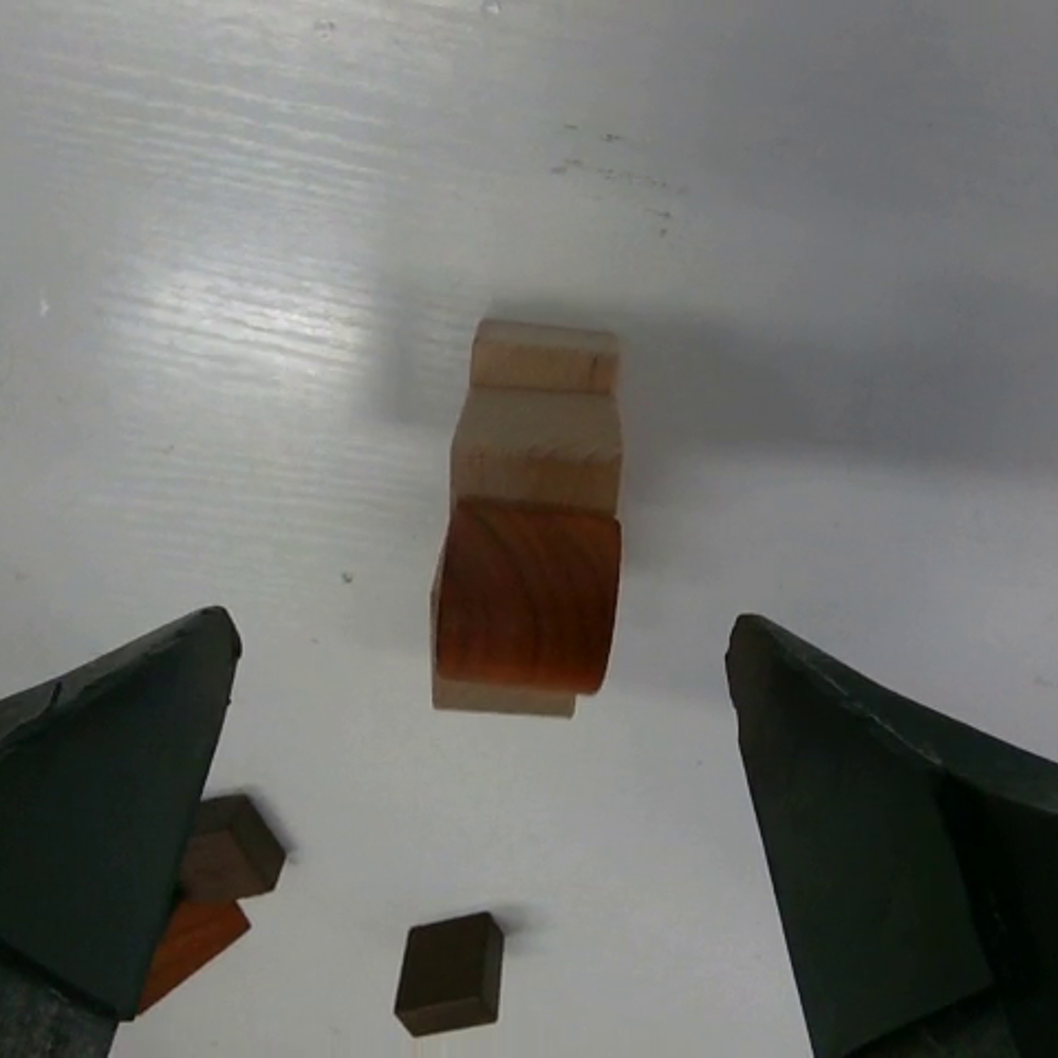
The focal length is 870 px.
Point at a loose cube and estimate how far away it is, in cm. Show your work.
Pixel: (450, 975)
Opposite edges: (400, 975), (501, 975)
Apparent size = 501 - 400 = 101 px
Physical size ≈ 3.2 cm
Distance from the camera = focal length · physical size / apparent size = 870 · 3.2 / 101 = 27.6 cm
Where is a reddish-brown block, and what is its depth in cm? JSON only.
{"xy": [530, 596], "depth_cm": 14.8}
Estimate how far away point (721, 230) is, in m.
0.17
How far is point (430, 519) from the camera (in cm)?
20.9
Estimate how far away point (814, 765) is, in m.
0.11
